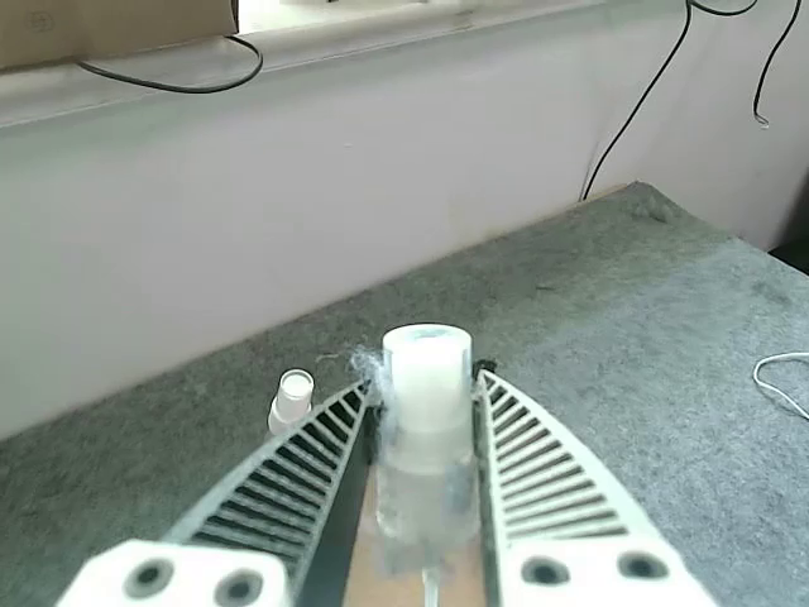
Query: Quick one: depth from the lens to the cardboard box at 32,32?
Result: 283 mm
